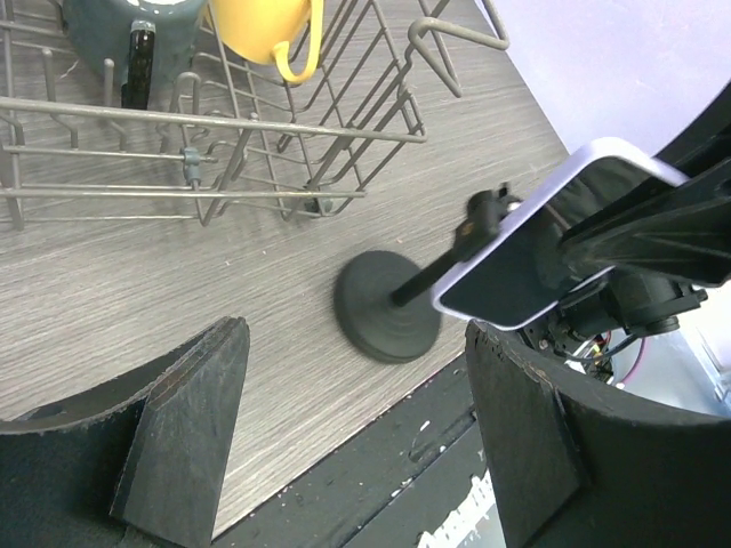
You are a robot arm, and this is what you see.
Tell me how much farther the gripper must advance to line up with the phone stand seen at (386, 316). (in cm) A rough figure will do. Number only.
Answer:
15
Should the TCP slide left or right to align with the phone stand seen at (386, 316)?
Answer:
right
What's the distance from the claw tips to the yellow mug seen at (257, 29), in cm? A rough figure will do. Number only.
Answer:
33
